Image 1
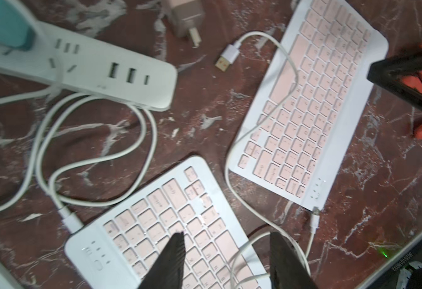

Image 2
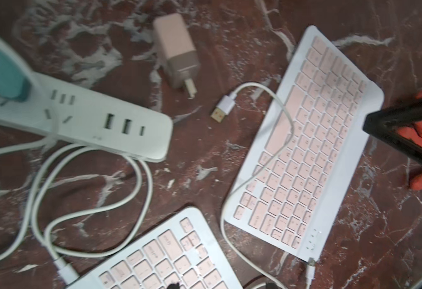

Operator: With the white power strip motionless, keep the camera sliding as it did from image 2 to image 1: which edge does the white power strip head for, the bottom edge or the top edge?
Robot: The top edge
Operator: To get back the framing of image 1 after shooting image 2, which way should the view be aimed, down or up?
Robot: Down
